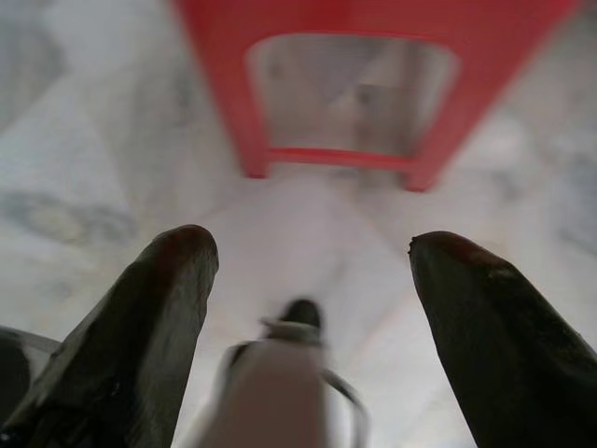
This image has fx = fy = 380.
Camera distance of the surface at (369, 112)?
0.674m
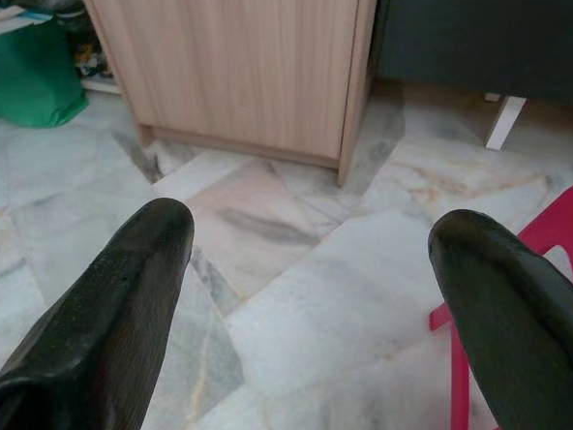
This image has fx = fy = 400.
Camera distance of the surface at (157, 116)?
0.998m
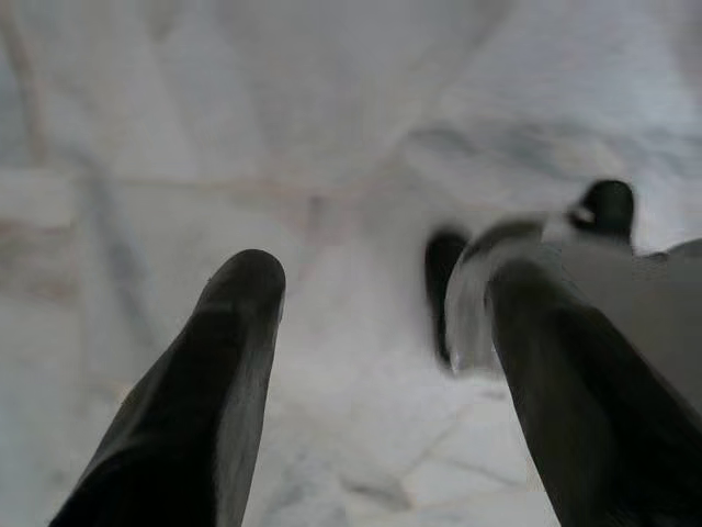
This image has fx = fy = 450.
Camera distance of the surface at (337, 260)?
0.616m
